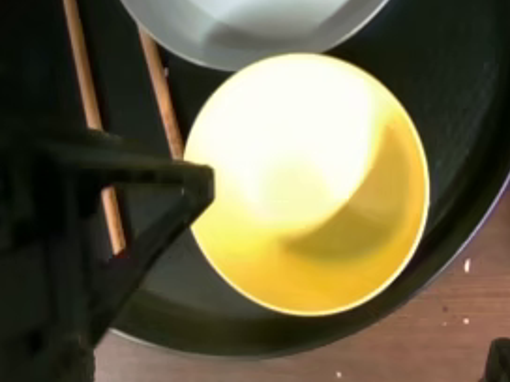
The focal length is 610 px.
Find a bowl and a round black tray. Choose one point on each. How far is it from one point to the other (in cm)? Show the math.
Bowl: at (308, 233), depth ≈ 32.5 cm
Round black tray: at (452, 44), depth ≈ 29.6 cm
Difference in the image plane ≈ 11.8 cm
Depth difference = 32.5 - 29.6 = 2.9 cm
Distance = √(difference in the image plane² + depth difference²) = √(11.8² + 2.9²) = 12.2 cm
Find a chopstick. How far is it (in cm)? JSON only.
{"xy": [90, 105], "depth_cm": 36.8}
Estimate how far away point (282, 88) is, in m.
0.297
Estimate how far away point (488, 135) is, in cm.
29.1
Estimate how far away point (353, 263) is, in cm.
30.1
